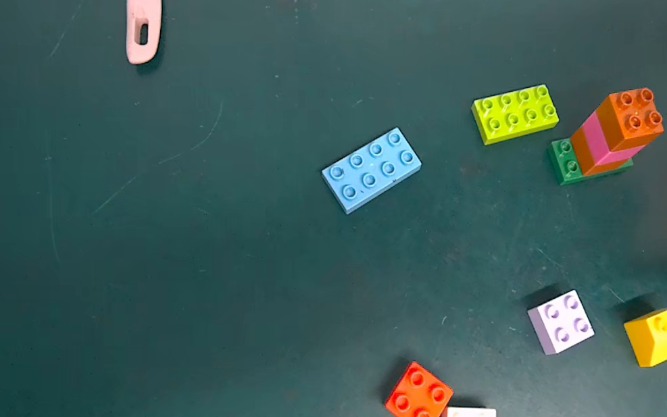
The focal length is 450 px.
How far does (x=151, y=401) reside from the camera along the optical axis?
0.951 feet

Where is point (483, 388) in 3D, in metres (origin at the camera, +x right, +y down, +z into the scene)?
(0.099, 0.112, 0.278)

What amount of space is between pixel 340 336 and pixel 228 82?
0.611 ft

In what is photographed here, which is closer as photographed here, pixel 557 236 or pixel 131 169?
pixel 557 236

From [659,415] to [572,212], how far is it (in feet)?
0.496

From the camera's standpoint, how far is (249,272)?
0.313 meters

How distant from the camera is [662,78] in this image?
1.152 feet

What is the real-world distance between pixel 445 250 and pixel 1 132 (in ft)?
0.954

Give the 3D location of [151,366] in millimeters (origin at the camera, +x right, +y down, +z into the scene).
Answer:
(-105, 90, 297)

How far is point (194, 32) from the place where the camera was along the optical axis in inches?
14.68

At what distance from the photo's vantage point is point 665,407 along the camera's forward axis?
0.265 metres

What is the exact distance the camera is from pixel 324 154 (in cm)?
33.8

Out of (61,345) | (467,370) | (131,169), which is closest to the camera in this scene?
(467,370)

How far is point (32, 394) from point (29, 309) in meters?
0.046

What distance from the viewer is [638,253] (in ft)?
0.991

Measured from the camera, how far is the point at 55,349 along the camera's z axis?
0.996 ft

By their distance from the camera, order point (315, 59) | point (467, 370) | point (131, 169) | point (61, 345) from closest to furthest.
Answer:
point (467, 370)
point (61, 345)
point (131, 169)
point (315, 59)

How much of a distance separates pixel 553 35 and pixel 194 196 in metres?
0.303

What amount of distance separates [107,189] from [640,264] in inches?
14.71

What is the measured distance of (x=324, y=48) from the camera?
36.7 centimetres

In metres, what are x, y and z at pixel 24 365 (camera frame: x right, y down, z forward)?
(-0.171, 0.087, 0.301)

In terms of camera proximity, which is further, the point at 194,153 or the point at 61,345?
the point at 194,153

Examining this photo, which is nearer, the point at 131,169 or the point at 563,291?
the point at 563,291
